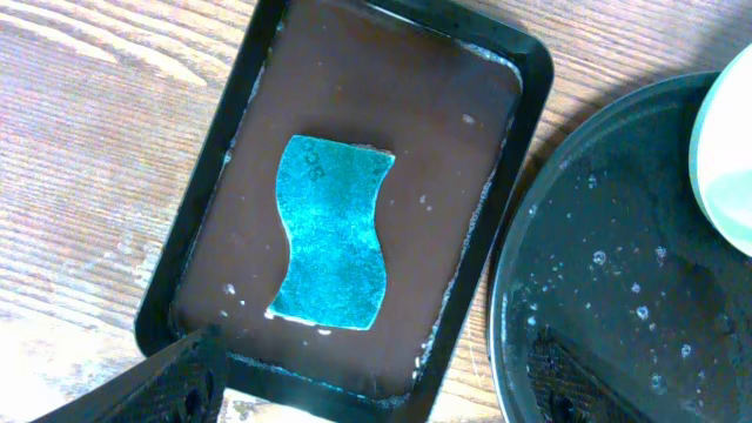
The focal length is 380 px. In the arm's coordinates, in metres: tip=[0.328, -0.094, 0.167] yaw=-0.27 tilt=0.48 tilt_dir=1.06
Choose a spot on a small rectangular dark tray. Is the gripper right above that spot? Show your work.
Small rectangular dark tray: at (314, 403)
Spot straight below the gripper: (349, 263)
Gap right in the image ≈ -0.023 m
Gap up in the image ≈ -0.089 m
Image right, in the arm's axes = (cos(yaw), sin(yaw)) = (cos(-0.27), sin(-0.27)) = (0.964, -0.267)
Image up, in the arm's axes = (-sin(yaw), cos(yaw)) = (0.267, 0.964)
Move = gap right × image right + gap up × image up = -0.023 × (0.964, -0.267) + (-0.089) × (0.267, 0.964) = (-0.046, -0.080) m
Goal = tip + move = (0.328, -0.094) + (-0.046, -0.080) = (0.282, -0.174) m
Distance to move = √((-0.046)² + (-0.080)²) = 0.092 m
Lined up (within 0.02 m)? 0.092 ≥ 0.02, so no
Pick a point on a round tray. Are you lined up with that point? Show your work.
Round tray: at (619, 334)
Spot straight below the gripper: (349, 263)
Gap right in the image ≈ 0.203 m
Gap up in the image ≈ -0.056 m
Image right, in the arm's axes = (cos(yaw), sin(yaw)) = (cos(-0.27), sin(-0.27)) = (0.964, -0.267)
Image up, in the arm's axes = (-sin(yaw), cos(yaw)) = (0.267, 0.964)
Move = gap right × image right + gap up × image up = 0.203 × (0.964, -0.267) + (-0.056) × (0.267, 0.964) = (0.181, -0.108) m
Goal = tip + move = (0.328, -0.094) + (0.181, -0.108) = (0.509, -0.202) m
Distance to move = √(0.181² + (-0.108)²) = 0.211 m
Lined up (within 0.02 m)? 0.211 ≥ 0.02, so no
